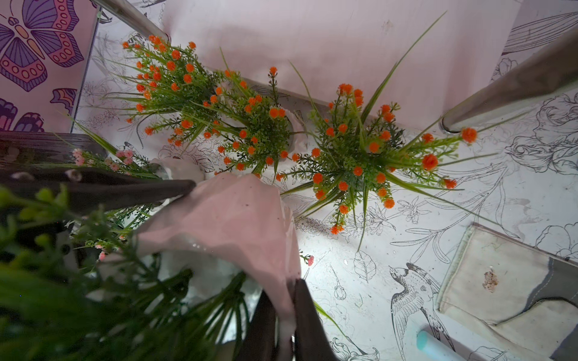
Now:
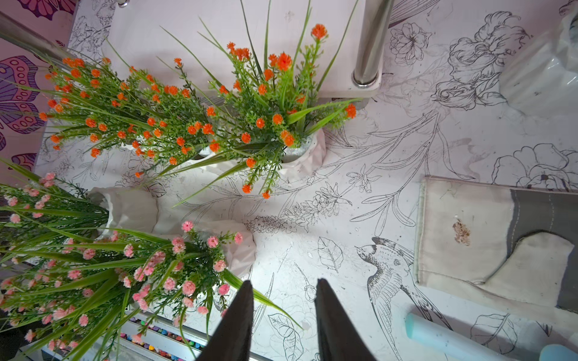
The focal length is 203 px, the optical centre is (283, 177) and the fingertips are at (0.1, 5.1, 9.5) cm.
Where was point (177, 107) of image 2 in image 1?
[265, 121]
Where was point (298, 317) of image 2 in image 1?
[324, 307]
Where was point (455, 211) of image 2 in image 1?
[491, 263]
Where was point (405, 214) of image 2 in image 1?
[443, 251]
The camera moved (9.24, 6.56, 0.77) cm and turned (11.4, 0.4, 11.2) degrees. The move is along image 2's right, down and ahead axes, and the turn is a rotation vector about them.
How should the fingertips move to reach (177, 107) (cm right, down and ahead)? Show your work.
In image 1: (265, 121)
Lens distortion: small
With the camera's turn undone = (265, 121) rotated by (-11.4, -0.4, -11.2) degrees = (258, 167)
Shift in x = 258 - 177 = 81 px
Pixels from centre = 258 - 283 = -25 px
Depth = (focal length × move right - pixels from centre × move ahead) / shift = (203 × 9.24 - (-25) × 0.77) / 81 = (1875.72 - (-19.25)) / 81 = 1894.97 / 81 = 23.4 cm
Right of the camera ≈ -12.2 cm
Down from the camera ≈ -7.5 cm
From the fingertips = (right, down, depth) - fingertips = (-12.2, -7.5, 23.4) - (0.1, 5.1, 9.5) = (-12.3, -12.6, 13.9) cm
Between the fingers? no
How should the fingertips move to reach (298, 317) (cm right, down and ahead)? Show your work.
In image 1: (324, 307)
Lens distortion: small
With the camera's turn undone = (324, 307) rotated by (-11.4, -0.4, -11.2) degrees = (362, 360)
Shift in x = 362 - 298 = 64 px
Pixels from centre = 362 - 283 = 79 px
Depth = (focal length × move right - pixels from centre × move ahead) / shift = (203 × 9.24 - 79 × 0.77) / 64 = (1875.72 - 60.83) / 64 = 1814.89 / 64 = 28.4 cm
Right of the camera ≈ 2.1 cm
Down from the camera ≈ 18.3 cm
From the fingertips = (right, down, depth) - fingertips = (2.1, 18.3, 28.4) - (0.1, 5.1, 9.5) = (2.0, 13.2, 18.9) cm
Between the fingers? no
